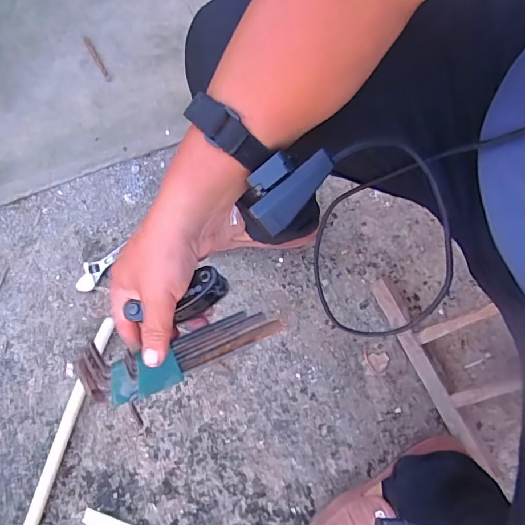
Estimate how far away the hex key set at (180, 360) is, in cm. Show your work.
Edges: (76, 372), (280, 328)
True span ≈ 18.4 cm
Span in the image = sqrt((280 - 76)^2 + (372 - 328)^2) = 209 px
Focal length ≈ 440 px
Distance from the camera = focal length * true span / span in the image = 440 * 18.4 / 209 = 38.7 cm
